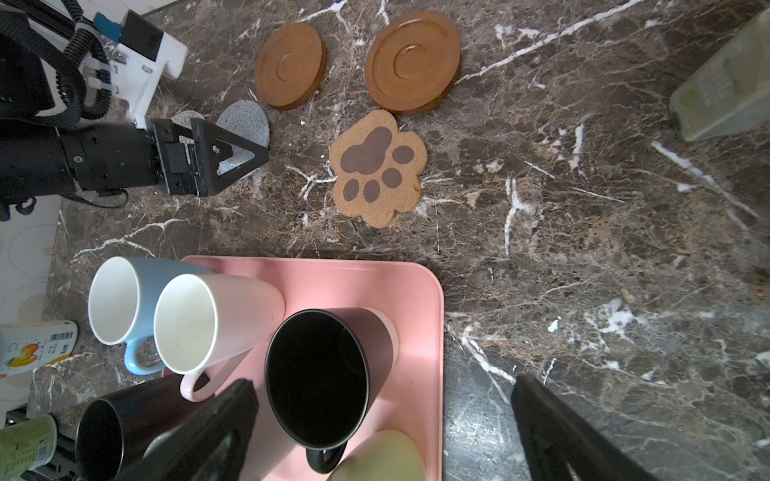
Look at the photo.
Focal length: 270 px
Q1. Is the closest approach of the TCP's axis to the paw-shaped coaster at <378, 157> within 46 mm? Write 1 for yes and 0 for no.
A1. 1

Q2. Say the move that gets the fingers lined up with the black cup at <129, 416>. (in mm)
A2. Left: 251 mm; down: 181 mm.

Q3. Shift needed to aim at the brown wooden disc at <290, 69>, excluding any forward motion (mm)?
A3. Left: 122 mm; up: 115 mm.

Q4. What's the along-axis gap between the gripper tips and the paw-shaped coaster at <378, 157> (mm)?
A4. Approximately 247 mm.

Q5. Quick check: fingertips to the black cup at <129, 416>, along the approach axis, how far (mm)?
A5. Approximately 106 mm.

Q6. Question for the scene: gripper goes 300 mm ahead in its facing direction — is the brown wooden disc at <290, 69> still beyond it? Write 1 for yes and 0 for no.
A6. 1

